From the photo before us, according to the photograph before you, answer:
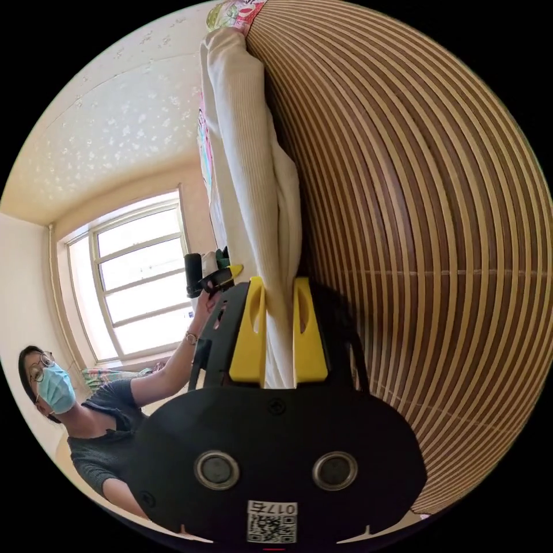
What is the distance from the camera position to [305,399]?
0.149 ft

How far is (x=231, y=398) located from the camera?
4.6cm

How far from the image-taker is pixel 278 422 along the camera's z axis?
40 mm
